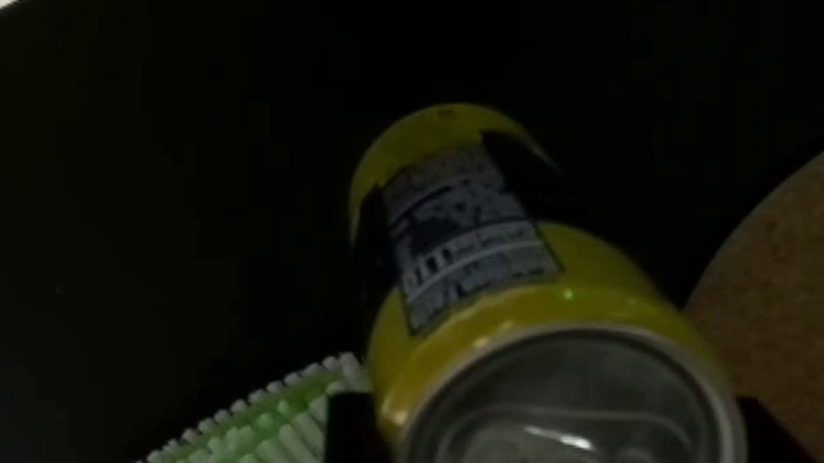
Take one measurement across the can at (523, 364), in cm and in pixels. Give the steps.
Real size ≈ 5.0 cm
Edge pixels: (373, 388), (701, 336)
Apparent size = √((701 − 373)² + (388 − 336)²) = 332 px
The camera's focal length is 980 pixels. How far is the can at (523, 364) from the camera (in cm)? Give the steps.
Depth = focal length × real size / apparent size = 980 × 5.0 / 332 = 14.8 cm
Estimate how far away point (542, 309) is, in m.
0.144
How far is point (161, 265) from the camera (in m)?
0.277
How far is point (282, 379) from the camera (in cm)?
29.3
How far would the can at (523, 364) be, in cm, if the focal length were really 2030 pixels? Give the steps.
Depth = focal length × real size / apparent size = 2030 × 5.0 / 332 = 30.6 cm
